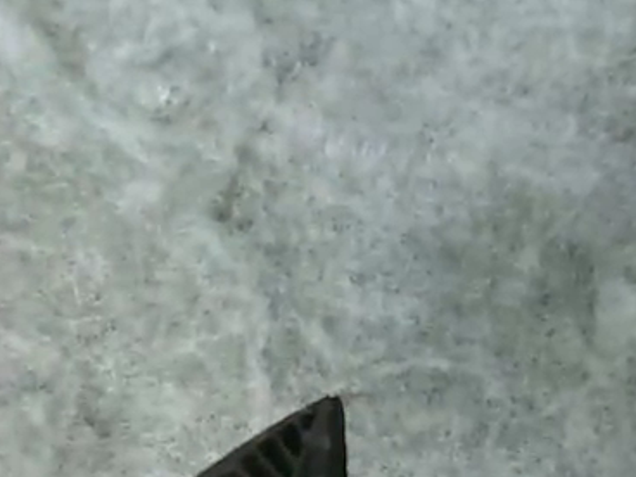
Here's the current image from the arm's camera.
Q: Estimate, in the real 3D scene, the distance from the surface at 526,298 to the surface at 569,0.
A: Best guess: 2.2 inches.
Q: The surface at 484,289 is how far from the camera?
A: Roughly 5.8 inches.
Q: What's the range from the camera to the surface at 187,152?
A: That's 6.1 inches.
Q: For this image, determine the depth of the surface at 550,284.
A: The surface at 550,284 sits about 5.8 inches away.
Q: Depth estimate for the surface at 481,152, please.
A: 5.8 inches from the camera.
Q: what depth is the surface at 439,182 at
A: Roughly 5.8 inches.
